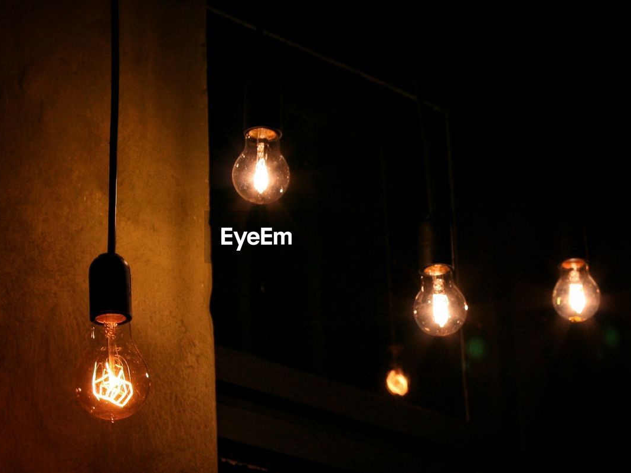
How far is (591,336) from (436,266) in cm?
274

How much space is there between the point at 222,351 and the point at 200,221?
86 cm

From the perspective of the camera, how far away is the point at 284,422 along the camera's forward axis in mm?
3268

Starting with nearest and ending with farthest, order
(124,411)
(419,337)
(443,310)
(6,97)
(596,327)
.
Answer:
(124,411)
(6,97)
(443,310)
(419,337)
(596,327)

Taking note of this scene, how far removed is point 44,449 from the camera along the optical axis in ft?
6.00

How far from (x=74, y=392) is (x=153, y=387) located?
0.97 ft

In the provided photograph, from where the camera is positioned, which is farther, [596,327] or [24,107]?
[596,327]

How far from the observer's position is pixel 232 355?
3.11 meters

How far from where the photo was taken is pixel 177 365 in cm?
219

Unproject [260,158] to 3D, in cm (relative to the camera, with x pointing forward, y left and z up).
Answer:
(252, 17, 24)

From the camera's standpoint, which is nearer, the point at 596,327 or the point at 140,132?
the point at 140,132

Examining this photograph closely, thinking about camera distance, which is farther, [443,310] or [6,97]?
[443,310]

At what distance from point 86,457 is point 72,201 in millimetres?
632

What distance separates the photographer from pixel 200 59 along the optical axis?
8.33 feet

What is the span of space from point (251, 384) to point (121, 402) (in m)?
1.51

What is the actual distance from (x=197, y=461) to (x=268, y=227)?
1.93 meters

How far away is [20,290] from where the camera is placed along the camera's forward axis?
75.1 inches

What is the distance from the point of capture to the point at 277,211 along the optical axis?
3.98 metres

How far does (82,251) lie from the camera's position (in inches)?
80.6

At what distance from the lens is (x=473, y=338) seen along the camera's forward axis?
181 inches

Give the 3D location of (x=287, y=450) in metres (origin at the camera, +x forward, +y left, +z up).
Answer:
(3.23, 0.11, -0.85)

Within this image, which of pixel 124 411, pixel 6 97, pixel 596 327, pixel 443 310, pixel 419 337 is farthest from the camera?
pixel 596 327

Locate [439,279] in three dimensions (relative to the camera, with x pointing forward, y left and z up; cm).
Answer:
(299, -46, -16)
